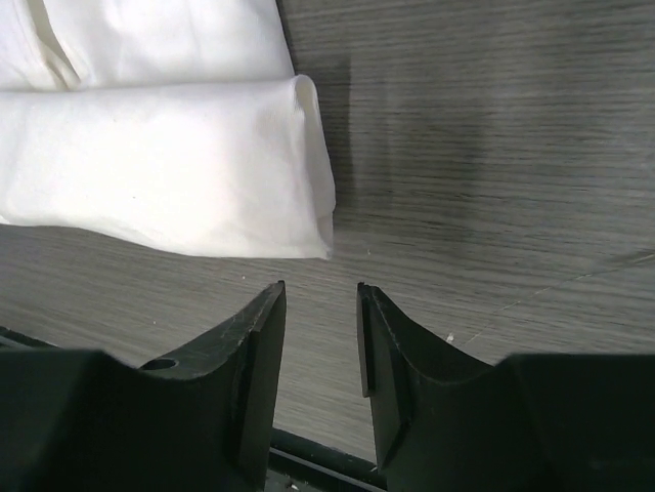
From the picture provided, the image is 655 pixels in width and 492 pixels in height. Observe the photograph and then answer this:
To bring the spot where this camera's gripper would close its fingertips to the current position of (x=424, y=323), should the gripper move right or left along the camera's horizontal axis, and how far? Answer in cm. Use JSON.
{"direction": "right", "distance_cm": 4.6}

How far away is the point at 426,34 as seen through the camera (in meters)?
0.14

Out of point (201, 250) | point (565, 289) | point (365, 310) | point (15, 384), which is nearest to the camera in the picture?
point (15, 384)

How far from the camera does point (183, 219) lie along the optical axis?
17.0 cm

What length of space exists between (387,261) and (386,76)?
0.253ft

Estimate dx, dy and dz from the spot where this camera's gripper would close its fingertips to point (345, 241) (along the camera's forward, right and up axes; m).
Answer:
(0.036, 0.010, 0.020)

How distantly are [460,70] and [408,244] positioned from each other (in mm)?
70

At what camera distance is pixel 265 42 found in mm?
157

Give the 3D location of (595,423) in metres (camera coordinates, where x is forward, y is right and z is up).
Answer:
(0.031, 0.021, -0.014)

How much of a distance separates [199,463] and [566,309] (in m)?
0.15

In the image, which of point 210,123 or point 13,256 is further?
point 13,256

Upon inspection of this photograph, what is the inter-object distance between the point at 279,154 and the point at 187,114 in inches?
1.63

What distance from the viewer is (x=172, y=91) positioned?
0.524ft

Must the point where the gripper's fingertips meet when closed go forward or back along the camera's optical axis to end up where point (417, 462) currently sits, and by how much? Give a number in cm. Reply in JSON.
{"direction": "back", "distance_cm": 8.3}

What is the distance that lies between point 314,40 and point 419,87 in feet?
0.15

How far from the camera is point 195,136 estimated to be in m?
0.15

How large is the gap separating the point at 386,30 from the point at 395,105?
2.6 cm

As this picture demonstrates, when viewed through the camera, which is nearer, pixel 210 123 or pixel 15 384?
pixel 15 384

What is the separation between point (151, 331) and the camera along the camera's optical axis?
0.904 ft

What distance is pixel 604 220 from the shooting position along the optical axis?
5.46 inches

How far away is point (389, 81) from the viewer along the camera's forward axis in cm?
15.1

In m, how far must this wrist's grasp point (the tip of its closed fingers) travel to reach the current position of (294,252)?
0.02

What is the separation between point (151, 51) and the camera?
17.9 cm

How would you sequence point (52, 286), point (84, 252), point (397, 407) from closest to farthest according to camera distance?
1. point (397, 407)
2. point (84, 252)
3. point (52, 286)

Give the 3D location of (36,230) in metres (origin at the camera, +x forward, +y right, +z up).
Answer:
(0.288, -0.213, 0.011)

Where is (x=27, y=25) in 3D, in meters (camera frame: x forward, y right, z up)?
(0.190, -0.144, 0.105)
